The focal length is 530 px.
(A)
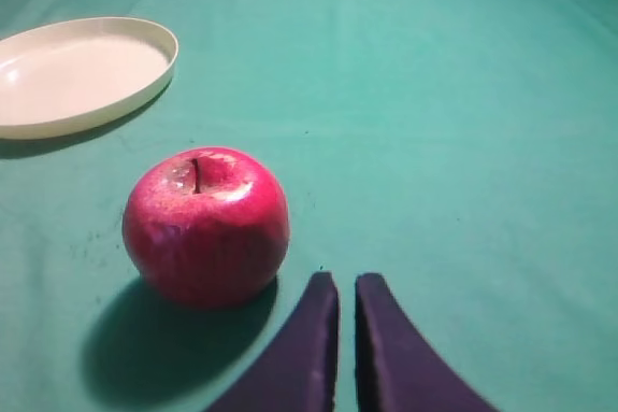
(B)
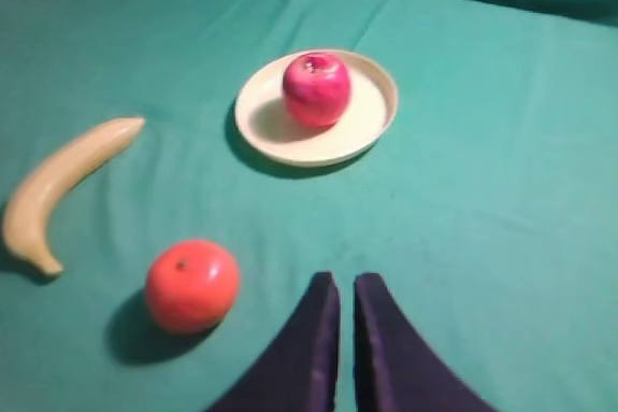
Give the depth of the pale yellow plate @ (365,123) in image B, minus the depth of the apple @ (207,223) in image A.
387 mm
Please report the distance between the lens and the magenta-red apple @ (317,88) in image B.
549 mm
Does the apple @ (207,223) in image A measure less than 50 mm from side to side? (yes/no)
no
